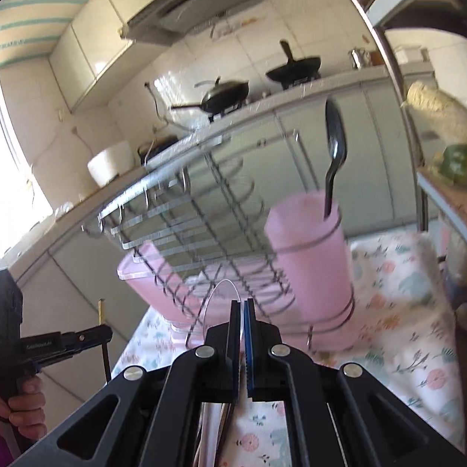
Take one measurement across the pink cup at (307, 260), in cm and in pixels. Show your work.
Physical size: about 5.4 cm
Opposite edges: (284, 271), (346, 243)
Apparent size = sqrt((346 - 284)^2 + (271 - 243)^2) = 68 px
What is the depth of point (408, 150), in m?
0.742
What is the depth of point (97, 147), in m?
1.416
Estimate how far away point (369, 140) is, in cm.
78.5
